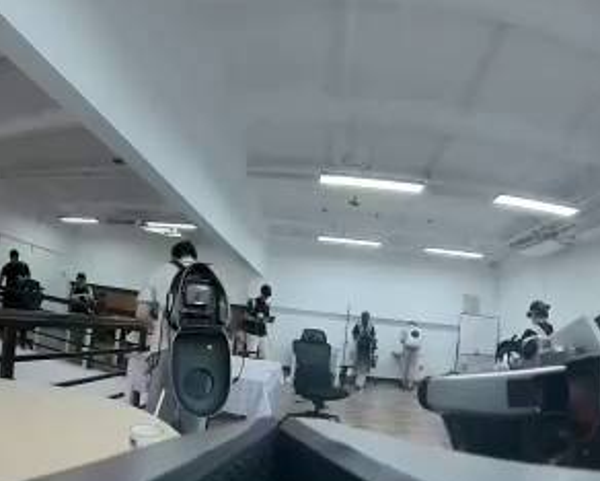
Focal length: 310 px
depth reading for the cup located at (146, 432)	2 ft
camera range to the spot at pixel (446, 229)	21 ft
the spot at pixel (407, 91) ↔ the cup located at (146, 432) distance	12 ft
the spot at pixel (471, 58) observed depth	9 ft
